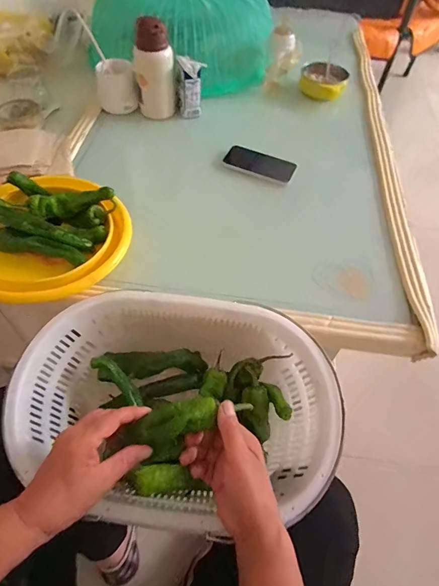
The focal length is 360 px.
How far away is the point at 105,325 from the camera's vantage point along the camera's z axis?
54.2 centimetres

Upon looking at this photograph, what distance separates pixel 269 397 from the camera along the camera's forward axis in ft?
1.731

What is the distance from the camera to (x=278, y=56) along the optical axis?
2.812ft

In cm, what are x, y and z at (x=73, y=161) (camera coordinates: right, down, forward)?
(-29.2, -26.2, 73.0)

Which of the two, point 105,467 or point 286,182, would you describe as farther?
point 286,182

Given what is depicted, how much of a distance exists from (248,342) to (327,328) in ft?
0.381

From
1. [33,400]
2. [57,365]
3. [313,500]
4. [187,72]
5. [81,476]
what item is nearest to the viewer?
[81,476]

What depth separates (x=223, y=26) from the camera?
0.874 meters

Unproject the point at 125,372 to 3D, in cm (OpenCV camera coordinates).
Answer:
(-13.8, 11.6, 53.2)

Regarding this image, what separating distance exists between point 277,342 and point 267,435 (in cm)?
13.5

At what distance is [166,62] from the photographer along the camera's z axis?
0.741 m

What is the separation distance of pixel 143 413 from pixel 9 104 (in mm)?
762

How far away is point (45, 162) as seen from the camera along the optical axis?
0.684 metres

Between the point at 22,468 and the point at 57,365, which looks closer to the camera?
the point at 22,468

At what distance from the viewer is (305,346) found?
0.489 metres

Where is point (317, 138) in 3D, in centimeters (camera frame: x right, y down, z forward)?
(25.1, -39.3, 92.9)

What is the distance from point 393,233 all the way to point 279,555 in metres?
0.540

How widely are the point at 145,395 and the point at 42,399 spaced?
14.6 cm

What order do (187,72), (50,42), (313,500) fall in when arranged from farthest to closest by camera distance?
1. (50,42)
2. (187,72)
3. (313,500)

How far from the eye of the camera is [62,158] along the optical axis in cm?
70.8

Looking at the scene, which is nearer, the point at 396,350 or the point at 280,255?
the point at 396,350

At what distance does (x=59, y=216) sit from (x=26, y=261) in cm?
8.9

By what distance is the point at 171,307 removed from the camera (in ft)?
1.719
